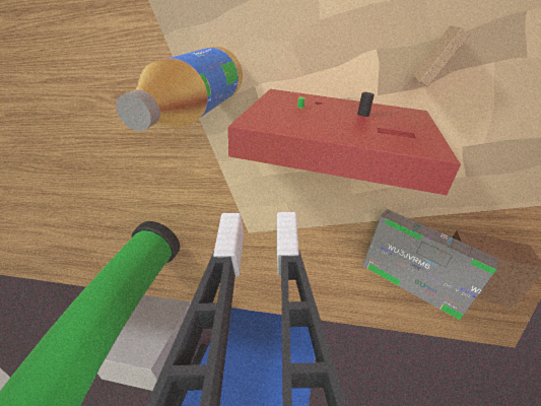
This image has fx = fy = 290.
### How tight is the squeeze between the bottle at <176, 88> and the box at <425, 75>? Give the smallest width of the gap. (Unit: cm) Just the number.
20.0

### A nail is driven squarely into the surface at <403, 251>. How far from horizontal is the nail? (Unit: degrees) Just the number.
67

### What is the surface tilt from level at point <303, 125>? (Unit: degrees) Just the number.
90

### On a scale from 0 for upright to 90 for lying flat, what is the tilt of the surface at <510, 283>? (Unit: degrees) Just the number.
90

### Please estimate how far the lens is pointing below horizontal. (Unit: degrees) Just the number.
52

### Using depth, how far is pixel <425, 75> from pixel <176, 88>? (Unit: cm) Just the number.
23.5

